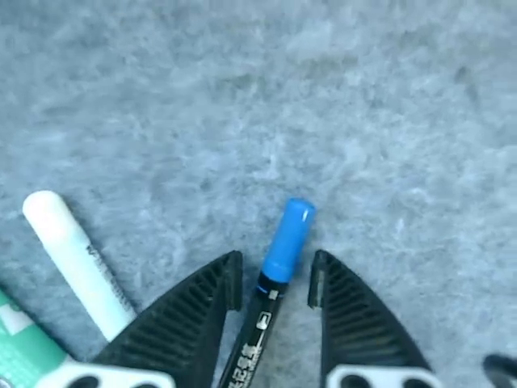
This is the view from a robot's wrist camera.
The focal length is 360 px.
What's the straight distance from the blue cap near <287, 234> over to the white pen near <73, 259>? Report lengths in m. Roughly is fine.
0.07 metres.
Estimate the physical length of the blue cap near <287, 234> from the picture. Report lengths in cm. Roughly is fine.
3 centimetres.
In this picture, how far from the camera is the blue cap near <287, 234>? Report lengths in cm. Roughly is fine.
11 centimetres.
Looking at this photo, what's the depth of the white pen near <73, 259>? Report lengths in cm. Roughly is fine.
12 centimetres.
